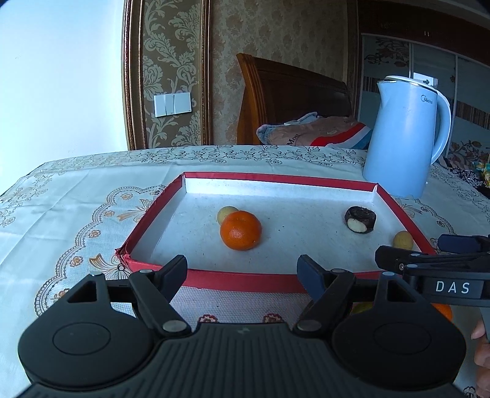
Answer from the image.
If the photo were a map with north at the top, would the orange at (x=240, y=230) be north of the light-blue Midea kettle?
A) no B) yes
A) no
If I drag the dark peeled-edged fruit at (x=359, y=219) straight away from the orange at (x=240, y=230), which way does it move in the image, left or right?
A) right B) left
A) right
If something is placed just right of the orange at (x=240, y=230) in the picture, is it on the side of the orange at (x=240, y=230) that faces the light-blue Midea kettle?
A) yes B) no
A) yes
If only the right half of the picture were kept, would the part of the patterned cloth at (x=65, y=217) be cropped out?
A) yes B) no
A) yes
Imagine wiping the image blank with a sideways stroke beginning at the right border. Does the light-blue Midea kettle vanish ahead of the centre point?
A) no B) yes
B) yes
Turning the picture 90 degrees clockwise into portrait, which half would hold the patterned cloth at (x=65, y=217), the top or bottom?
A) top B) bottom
A) top
